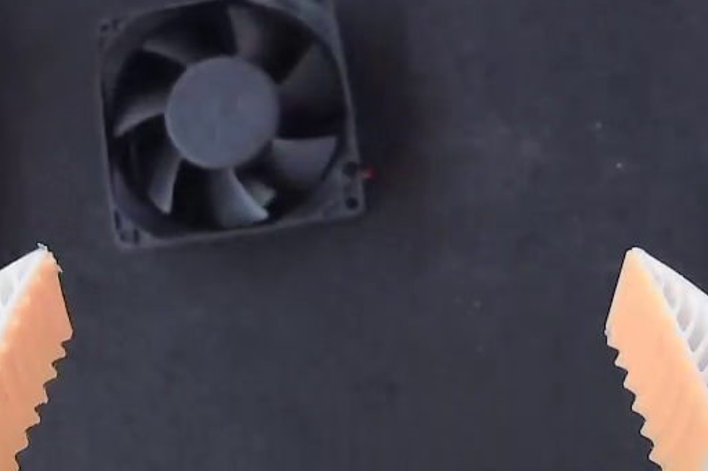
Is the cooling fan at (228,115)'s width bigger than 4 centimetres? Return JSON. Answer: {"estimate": true}
